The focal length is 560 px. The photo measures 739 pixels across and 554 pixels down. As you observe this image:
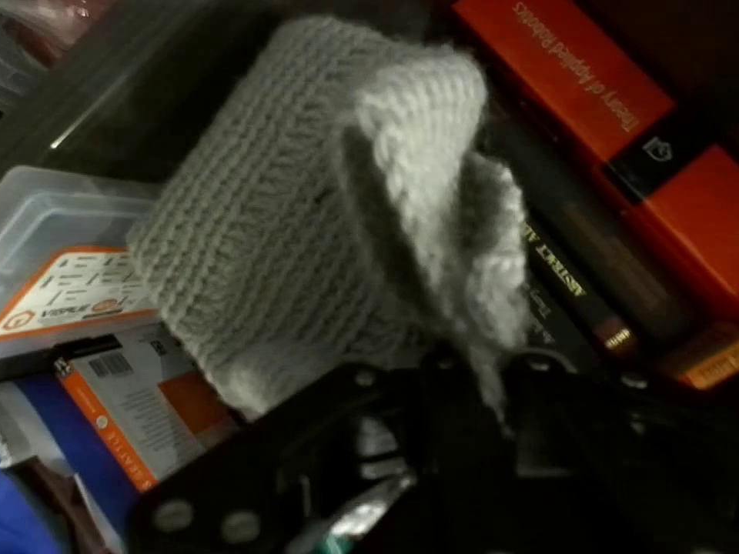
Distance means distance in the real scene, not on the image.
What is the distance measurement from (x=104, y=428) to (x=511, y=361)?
0.289 meters

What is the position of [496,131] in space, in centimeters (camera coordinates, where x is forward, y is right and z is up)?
(34.8, 7.8, 8.9)

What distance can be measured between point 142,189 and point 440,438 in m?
0.204

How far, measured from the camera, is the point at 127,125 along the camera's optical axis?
22.2 centimetres

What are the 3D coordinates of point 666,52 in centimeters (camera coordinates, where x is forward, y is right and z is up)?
(29.0, 15.1, 11.4)

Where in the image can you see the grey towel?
(285, 222)

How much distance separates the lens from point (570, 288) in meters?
0.336

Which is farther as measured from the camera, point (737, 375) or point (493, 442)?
point (737, 375)

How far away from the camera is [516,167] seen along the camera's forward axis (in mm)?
344

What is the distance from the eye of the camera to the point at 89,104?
203 mm

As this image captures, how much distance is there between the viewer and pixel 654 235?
31.6 cm

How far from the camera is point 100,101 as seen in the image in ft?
0.666

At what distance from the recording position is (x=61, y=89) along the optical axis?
205mm

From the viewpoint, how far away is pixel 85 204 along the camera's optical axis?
0.693ft

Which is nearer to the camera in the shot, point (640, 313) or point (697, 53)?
point (697, 53)

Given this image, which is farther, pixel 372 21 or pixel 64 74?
pixel 372 21

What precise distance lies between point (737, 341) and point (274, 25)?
0.255 meters

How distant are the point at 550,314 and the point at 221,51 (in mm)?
233
